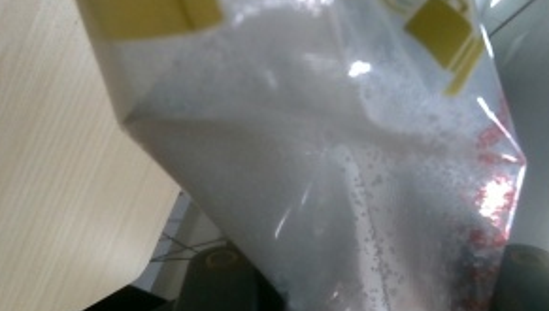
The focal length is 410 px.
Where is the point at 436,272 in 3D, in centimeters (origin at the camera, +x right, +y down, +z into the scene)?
(2.7, 2.0, 6.7)

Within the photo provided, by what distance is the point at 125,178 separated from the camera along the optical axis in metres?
0.40

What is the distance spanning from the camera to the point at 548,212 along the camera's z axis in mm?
2659

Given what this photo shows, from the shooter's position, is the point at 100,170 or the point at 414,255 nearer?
the point at 414,255

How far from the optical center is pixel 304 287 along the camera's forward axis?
68 millimetres

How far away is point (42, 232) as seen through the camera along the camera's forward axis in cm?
31.0

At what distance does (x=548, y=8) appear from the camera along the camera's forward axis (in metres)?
3.02

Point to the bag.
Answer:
(329, 185)

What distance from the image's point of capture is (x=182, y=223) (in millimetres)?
1647

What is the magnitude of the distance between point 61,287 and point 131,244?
0.356 feet

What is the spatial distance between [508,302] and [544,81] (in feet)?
11.54

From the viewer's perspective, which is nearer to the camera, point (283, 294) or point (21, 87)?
point (283, 294)

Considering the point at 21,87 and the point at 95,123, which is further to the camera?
the point at 95,123

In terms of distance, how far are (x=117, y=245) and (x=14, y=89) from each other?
24.4 centimetres

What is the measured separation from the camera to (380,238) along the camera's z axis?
0.221ft

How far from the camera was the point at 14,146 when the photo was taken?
0.25 meters

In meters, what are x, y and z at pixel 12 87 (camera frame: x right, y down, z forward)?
(-0.140, -0.036, 0.234)
